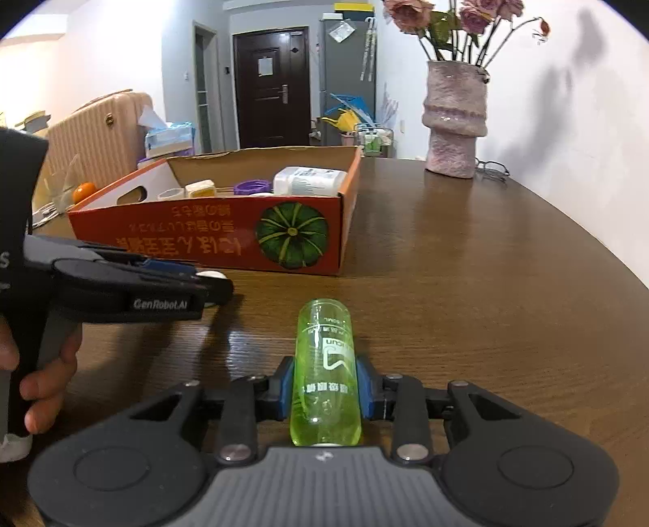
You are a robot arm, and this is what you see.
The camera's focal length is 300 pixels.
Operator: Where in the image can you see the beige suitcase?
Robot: (97, 134)
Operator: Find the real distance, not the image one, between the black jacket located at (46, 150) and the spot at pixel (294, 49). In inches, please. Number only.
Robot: Not in the image.
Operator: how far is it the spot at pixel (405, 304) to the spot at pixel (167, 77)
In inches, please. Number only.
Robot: 123.9
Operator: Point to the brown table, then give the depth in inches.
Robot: (487, 284), 9.5 inches
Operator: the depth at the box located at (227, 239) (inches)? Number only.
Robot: 9.5
